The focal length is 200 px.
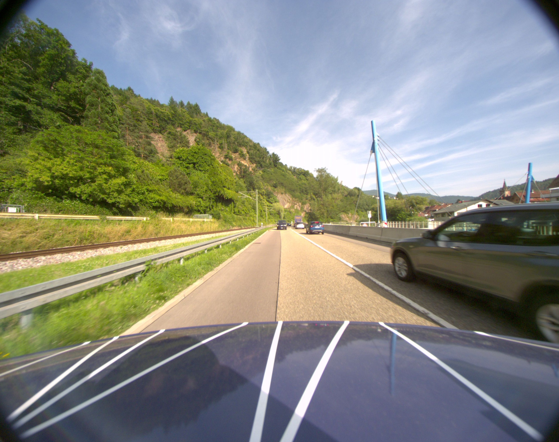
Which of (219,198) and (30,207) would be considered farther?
(219,198)

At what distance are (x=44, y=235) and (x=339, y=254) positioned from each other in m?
17.1

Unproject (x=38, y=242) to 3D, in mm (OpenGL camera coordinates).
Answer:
(-13904, -1106, -11290)

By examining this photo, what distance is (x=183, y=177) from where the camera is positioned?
109ft

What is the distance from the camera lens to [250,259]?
8780 millimetres

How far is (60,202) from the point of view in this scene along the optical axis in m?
16.6

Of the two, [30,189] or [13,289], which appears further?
[30,189]

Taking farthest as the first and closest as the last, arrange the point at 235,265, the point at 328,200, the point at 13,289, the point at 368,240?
the point at 328,200
the point at 368,240
the point at 235,265
the point at 13,289

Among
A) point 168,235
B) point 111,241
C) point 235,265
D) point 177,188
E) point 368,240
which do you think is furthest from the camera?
point 177,188

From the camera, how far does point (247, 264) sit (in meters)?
7.94

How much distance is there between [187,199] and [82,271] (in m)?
28.0

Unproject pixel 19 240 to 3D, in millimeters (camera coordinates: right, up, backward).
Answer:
(-14211, -942, -10696)

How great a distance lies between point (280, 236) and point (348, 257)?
13.5 metres

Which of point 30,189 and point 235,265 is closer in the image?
point 235,265

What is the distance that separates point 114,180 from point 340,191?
132 ft

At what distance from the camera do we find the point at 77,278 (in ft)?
17.7

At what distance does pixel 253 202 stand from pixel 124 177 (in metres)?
51.9

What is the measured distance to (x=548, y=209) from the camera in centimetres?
6043

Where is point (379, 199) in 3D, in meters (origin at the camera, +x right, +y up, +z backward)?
(14.41, 3.46, -28.62)

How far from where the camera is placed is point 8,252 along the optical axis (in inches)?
392

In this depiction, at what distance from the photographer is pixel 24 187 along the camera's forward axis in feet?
49.8

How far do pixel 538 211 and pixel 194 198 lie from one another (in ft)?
332

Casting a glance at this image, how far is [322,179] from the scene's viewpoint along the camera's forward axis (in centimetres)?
4878
